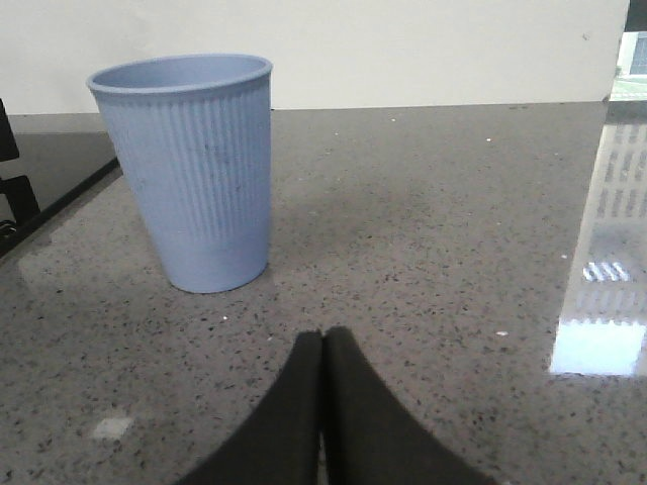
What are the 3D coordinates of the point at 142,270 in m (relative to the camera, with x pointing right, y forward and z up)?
(-0.104, 0.279, -0.021)

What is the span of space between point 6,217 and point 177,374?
0.214 m

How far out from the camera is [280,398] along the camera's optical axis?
8.3 cm

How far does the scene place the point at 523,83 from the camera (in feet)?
1.716

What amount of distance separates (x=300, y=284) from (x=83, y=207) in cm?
19.5

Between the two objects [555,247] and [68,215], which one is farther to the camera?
[68,215]

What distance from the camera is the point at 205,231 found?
232 millimetres

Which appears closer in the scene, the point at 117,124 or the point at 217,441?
the point at 217,441

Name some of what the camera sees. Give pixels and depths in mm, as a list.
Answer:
- light blue ribbed cup (193, 172): 215 mm

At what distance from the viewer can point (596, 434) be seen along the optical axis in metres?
0.171

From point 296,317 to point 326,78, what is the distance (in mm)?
373

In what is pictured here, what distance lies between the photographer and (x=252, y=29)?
0.531 meters

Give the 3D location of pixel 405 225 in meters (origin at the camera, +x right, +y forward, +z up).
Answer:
(0.049, 0.310, 0.004)

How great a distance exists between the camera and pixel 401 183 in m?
0.370

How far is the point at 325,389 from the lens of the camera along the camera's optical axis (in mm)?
90

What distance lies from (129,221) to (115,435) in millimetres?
182

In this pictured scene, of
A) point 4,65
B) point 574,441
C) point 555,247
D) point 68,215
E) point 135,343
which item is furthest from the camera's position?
point 4,65

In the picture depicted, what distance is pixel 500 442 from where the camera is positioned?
171 millimetres
